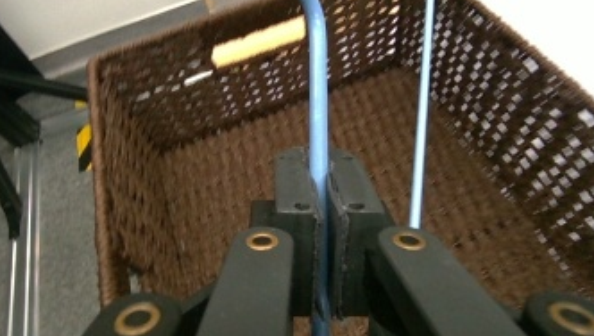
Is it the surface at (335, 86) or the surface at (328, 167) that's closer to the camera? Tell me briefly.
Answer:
The surface at (328, 167) is in front.
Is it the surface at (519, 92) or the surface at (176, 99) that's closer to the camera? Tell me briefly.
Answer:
The surface at (519, 92) is in front.
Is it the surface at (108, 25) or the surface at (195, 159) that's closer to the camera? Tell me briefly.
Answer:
The surface at (195, 159) is in front.
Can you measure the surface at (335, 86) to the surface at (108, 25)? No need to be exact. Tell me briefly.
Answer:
They're about 123 cm apart.
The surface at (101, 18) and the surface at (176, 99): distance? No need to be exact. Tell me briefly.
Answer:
It's about 120 cm.
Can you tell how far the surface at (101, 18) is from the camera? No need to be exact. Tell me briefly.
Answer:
It's roughly 128 cm from the lens.
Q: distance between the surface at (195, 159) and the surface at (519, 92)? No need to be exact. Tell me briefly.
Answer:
Around 26 cm.
